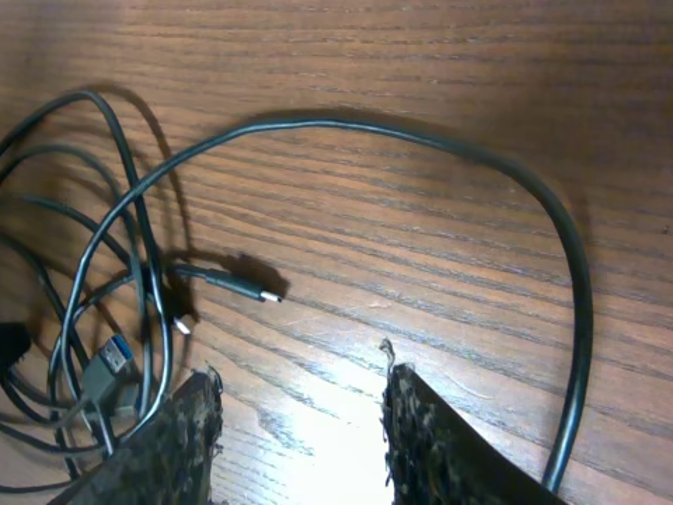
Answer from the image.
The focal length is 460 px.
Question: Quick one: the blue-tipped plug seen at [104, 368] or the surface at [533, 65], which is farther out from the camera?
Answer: The blue-tipped plug seen at [104, 368] is deeper.

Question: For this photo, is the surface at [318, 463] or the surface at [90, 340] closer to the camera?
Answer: The surface at [318, 463] is closer.

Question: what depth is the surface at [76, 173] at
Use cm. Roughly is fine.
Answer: The camera is 22 centimeters from the surface at [76, 173].

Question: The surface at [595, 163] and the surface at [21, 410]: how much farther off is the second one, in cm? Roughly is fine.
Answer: About 9 centimeters.

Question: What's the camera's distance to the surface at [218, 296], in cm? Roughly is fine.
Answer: Around 20 centimeters.

